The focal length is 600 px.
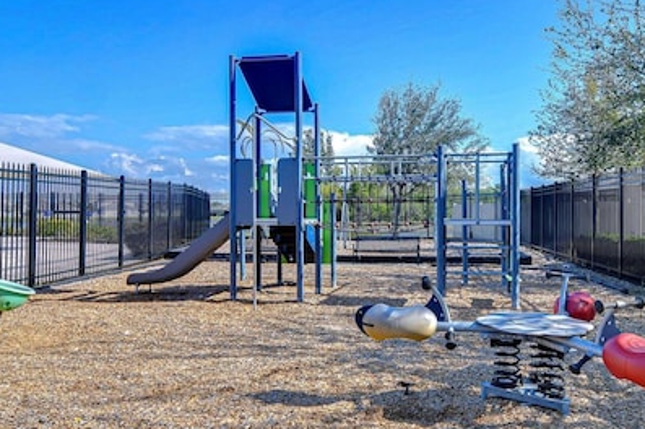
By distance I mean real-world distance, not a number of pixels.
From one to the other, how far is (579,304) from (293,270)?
33.0 feet

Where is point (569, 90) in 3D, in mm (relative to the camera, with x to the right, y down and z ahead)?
(7102, -3571, 16720)

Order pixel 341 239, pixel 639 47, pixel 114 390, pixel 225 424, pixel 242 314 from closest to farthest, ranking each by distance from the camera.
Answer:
pixel 225 424, pixel 114 390, pixel 242 314, pixel 639 47, pixel 341 239

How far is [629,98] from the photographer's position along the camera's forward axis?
442 inches

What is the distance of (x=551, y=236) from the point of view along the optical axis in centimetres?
1730

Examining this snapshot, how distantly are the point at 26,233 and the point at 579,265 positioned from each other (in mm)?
11534

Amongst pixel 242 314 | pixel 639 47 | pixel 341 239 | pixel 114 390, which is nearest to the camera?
pixel 114 390

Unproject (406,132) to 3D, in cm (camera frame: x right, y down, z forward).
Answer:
(381, -369, 2680)

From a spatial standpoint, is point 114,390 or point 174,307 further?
point 174,307

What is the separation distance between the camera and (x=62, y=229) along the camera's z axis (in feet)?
42.4

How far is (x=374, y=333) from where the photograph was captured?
3.86 meters

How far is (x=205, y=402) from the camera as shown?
13.9 ft

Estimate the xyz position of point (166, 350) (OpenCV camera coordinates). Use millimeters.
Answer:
(-1471, 1285, 5978)

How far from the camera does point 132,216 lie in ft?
50.0

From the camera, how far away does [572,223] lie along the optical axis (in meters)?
14.5

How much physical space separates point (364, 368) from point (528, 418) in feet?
5.16

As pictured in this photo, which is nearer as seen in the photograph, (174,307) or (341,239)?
(174,307)

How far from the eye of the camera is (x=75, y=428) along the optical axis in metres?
3.82

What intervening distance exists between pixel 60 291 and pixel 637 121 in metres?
10.8

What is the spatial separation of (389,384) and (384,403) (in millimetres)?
456

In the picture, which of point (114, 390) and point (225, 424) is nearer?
point (225, 424)

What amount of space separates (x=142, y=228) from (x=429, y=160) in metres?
9.22

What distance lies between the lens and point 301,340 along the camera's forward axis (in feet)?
20.6
